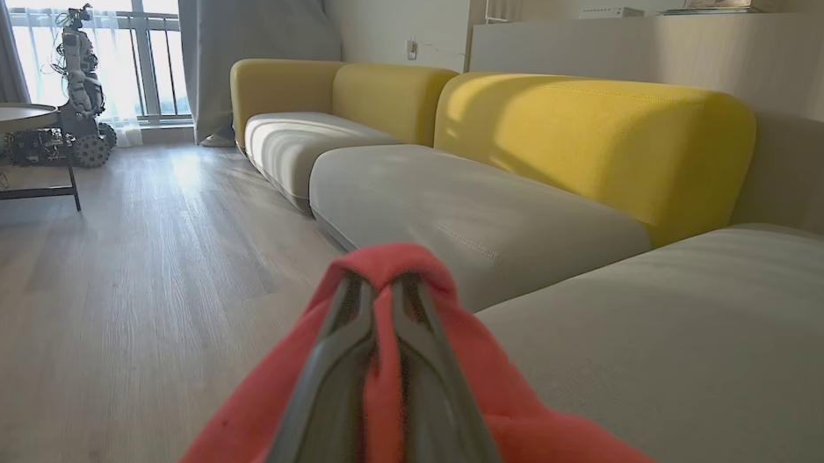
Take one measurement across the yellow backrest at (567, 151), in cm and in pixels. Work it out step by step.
Actual span ≈ 111.7 cm
Edge pixels: (436, 133), (744, 177)
Span in the image = sqrt((744 - 436)^2 + (177 - 133)^2) = 311 px
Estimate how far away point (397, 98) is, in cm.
217.3
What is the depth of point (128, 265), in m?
1.480
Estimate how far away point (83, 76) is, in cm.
261.6
